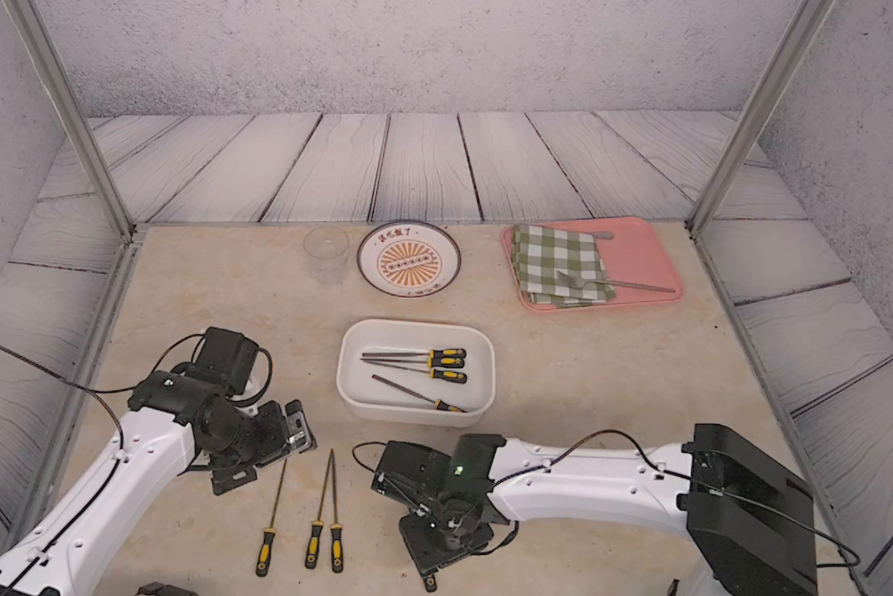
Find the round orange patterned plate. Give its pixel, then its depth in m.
(407, 257), 1.179 m
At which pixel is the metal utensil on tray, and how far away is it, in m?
(571, 281), 1.125 m
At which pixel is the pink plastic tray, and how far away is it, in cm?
(639, 267), 116.1 cm
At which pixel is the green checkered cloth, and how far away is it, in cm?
(539, 254), 116.8 cm
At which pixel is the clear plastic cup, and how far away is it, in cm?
(326, 248), 114.9 cm
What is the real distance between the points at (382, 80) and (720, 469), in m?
0.773
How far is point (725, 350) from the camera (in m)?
1.051
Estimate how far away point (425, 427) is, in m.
0.953
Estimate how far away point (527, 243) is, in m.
1.172
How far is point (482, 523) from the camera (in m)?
0.602
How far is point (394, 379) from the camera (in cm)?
100.3
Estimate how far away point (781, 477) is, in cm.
48.0
